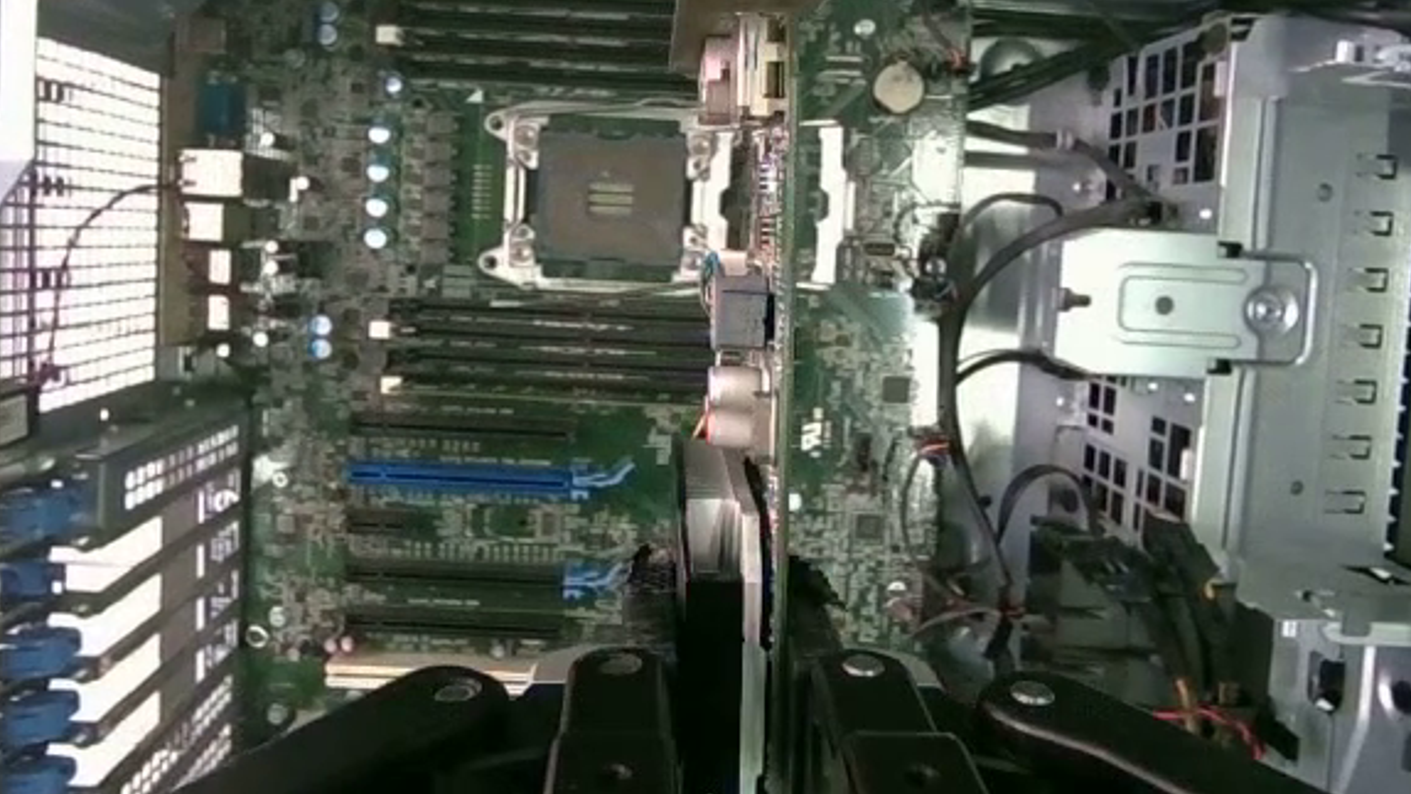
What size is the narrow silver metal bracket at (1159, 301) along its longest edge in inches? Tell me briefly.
About 3.3 in, I think.
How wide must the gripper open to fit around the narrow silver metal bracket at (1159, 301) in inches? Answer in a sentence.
I'd put it at 1.9 in.
